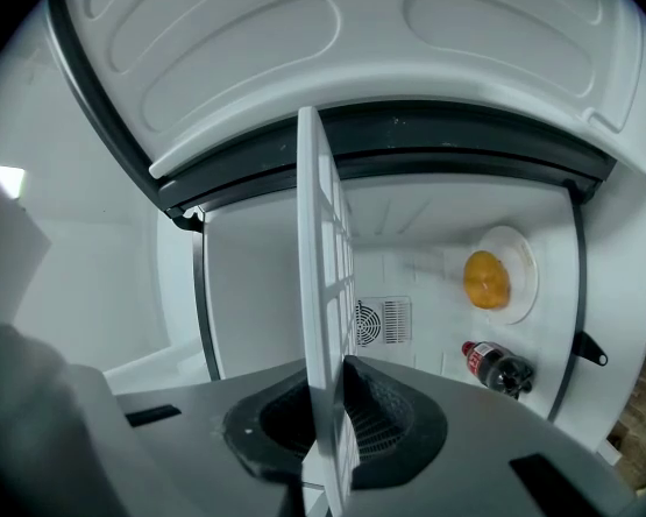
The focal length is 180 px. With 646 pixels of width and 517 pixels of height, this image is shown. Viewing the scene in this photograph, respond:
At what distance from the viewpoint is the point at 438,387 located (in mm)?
53

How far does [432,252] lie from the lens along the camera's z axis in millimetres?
258

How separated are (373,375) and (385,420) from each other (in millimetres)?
23

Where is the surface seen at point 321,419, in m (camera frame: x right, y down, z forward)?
(-0.002, 0.080, 0.067)

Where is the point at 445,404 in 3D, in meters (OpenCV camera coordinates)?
(0.044, 0.054, 0.043)

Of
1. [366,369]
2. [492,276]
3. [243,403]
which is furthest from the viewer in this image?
[492,276]

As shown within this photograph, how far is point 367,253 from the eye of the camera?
0.276 m

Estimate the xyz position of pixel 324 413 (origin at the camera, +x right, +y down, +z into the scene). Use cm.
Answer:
(-0.1, 7.6, 6.8)

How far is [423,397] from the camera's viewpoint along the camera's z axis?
0.049m

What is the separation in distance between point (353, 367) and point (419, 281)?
0.754 feet

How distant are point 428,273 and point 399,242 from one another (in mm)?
73

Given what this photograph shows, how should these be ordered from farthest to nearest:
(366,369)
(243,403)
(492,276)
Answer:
(492,276), (366,369), (243,403)

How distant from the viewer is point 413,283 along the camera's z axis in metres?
0.263

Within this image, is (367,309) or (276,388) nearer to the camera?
(276,388)

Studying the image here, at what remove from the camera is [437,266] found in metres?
0.259

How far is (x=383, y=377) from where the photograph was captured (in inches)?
2.65

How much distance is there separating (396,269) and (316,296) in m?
0.232

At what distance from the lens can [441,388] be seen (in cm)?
5.2

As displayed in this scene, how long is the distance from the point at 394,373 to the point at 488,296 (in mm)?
250

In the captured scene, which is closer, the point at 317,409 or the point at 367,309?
the point at 317,409

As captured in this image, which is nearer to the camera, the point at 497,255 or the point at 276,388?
the point at 276,388

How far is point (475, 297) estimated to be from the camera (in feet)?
0.702

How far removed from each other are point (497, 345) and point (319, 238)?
12.69 inches
